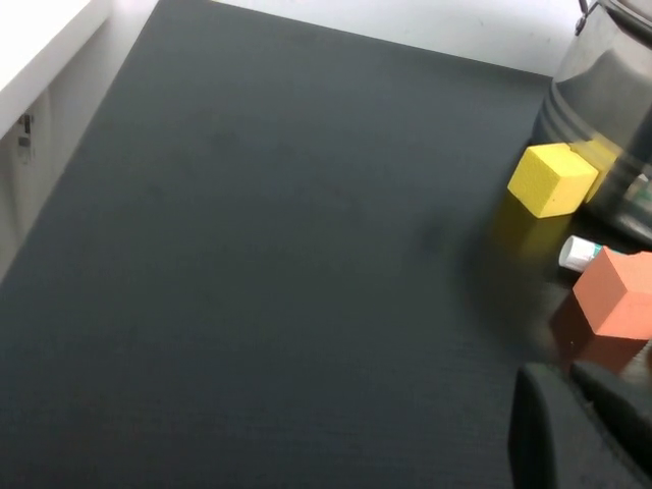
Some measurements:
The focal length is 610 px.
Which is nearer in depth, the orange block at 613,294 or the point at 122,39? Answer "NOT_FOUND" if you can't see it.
The orange block at 613,294
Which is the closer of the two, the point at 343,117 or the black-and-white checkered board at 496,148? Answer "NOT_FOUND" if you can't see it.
NOT_FOUND
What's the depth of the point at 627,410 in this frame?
9.2 cm
